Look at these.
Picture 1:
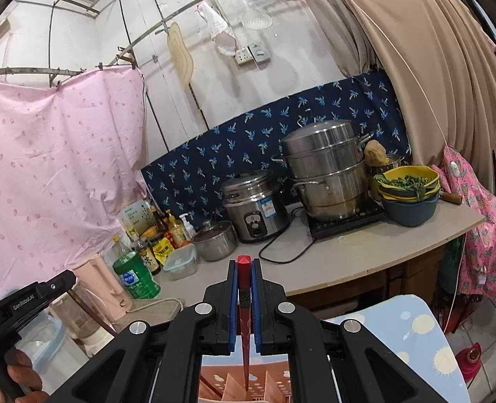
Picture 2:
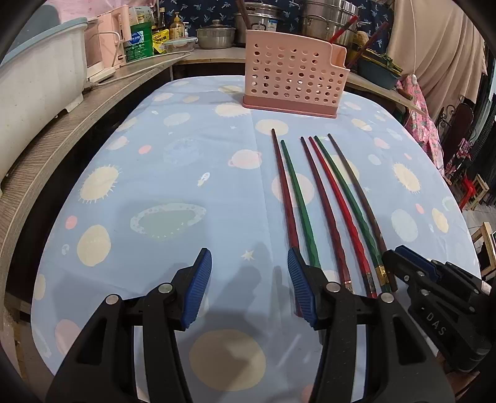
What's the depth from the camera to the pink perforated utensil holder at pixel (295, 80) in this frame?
roughly 26.6 centimetres
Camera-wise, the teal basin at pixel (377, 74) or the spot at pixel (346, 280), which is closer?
the spot at pixel (346, 280)
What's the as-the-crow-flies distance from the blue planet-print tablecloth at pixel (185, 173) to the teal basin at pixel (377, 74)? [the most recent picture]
roughly 88.1 centimetres
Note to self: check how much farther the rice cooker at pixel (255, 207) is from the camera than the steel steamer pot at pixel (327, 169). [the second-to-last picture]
roughly 17.9 centimetres
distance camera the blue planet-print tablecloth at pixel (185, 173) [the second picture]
roughly 20.3 centimetres
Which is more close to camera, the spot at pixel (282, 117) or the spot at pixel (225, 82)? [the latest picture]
the spot at pixel (282, 117)
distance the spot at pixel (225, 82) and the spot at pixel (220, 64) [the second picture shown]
roughly 20.8 centimetres
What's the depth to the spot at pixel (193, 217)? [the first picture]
roughly 123.7 centimetres
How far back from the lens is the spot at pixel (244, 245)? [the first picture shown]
roughly 88.4 centimetres
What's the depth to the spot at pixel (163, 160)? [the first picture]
roughly 110.2 centimetres
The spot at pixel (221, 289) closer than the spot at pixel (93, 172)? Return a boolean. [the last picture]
true
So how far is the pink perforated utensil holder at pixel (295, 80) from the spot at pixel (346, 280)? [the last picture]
roughly 29.7 centimetres
